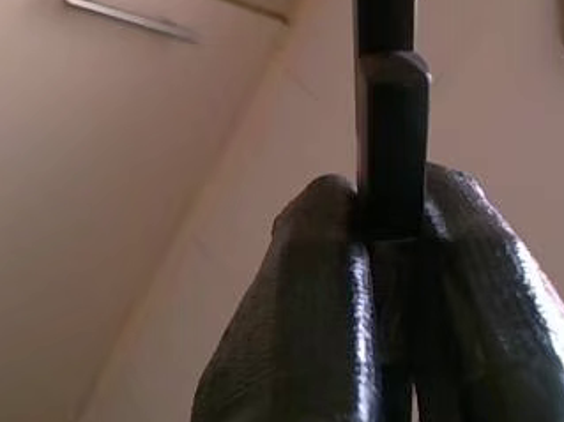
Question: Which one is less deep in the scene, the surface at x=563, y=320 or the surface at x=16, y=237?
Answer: the surface at x=563, y=320

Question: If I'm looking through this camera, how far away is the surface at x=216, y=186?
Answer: around 87.5 centimeters

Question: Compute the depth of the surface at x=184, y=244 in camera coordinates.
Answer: around 90.8 centimeters

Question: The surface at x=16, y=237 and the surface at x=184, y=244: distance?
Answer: around 19.8 centimeters

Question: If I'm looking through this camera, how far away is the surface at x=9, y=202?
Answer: around 78.1 centimeters

